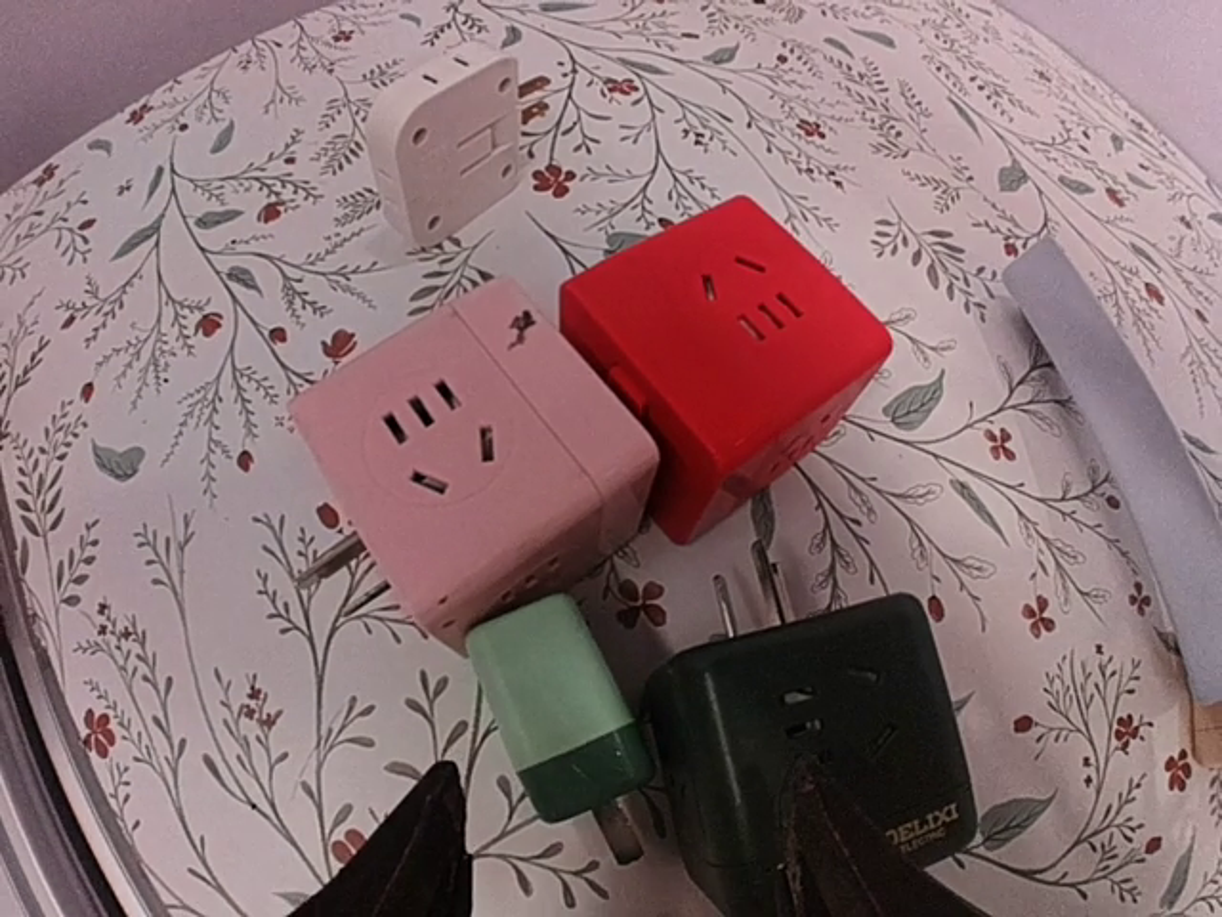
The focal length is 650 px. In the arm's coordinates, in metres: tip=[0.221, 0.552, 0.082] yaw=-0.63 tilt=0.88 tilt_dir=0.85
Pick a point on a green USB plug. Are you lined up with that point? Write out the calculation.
Green USB plug: pixel (569, 734)
Going straight down, the gripper lands at: (606, 783)
Offset right in the image ≈ -0.007 m
Offset up in the image ≈ 0.011 m
Image right, in the arm's axes = (cos(yaw), sin(yaw)) = (cos(-0.63), sin(-0.63)) = (0.808, -0.589)
Image up, in the arm's axes = (-sin(yaw), cos(yaw)) = (0.589, 0.808)
Move = offset right × image right + offset up × image up = -0.007 × (0.808, -0.589) + 0.011 × (0.589, 0.808) = (0.001, 0.013) m
Target = tip + move = (0.221, 0.552) + (0.001, 0.013) = (0.222, 0.565) m
Length of the move = √(0.001² + 0.013²) = 0.013 m
Lined up (within 0.02 m)? 0.013 < 0.02, so yes
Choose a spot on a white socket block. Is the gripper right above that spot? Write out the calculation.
White socket block: pixel (443, 132)
Going straight down, the gripper lands at: (606, 783)
Offset right in the image ≈ -0.050 m
Offset up in the image ≈ 0.177 m
Image right, in the arm's axes = (cos(yaw), sin(yaw)) = (cos(-0.63), sin(-0.63)) = (0.808, -0.589)
Image up, in the arm's axes = (-sin(yaw), cos(yaw)) = (0.589, 0.808)
Move = offset right × image right + offset up × image up = -0.050 × (0.808, -0.589) + 0.177 × (0.589, 0.808) = (0.064, 0.172) m
Target = tip + move = (0.221, 0.552) + (0.064, 0.172) = (0.285, 0.724) m
Length of the move = √(0.064² + 0.172²) = 0.184 m
Lined up (within 0.02 m)? 0.184 ≥ 0.02, so no
